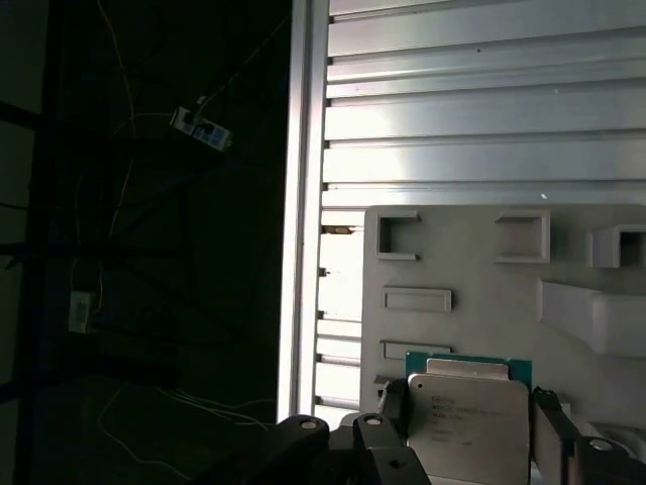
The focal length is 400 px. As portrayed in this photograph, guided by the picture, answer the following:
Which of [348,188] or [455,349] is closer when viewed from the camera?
[455,349]

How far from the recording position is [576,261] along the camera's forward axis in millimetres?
306

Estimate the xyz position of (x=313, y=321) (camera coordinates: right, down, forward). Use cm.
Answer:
(-0.7, 6.6, 36.8)

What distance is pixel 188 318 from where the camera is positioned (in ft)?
4.204

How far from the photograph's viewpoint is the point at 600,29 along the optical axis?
310 millimetres

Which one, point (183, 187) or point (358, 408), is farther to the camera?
point (183, 187)

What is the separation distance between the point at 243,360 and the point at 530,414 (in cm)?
116.4

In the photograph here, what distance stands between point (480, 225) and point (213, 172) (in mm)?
1079

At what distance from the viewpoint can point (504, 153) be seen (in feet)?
1.078

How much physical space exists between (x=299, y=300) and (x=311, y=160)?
13.1cm

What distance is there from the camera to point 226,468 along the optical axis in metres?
0.093

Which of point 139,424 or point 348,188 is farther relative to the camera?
point 139,424

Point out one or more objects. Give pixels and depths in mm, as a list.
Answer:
- tabletop [485,112]: 333 mm
- tray [464,263]: 327 mm
- cpu [466,425]: 141 mm

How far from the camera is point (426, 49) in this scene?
1.141 ft

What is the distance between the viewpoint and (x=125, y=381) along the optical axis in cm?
133.8

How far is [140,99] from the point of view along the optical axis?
4.413ft

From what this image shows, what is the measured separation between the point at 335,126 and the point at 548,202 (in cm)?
19.2

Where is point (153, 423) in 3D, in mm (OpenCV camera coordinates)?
(-550, 571, 1307)
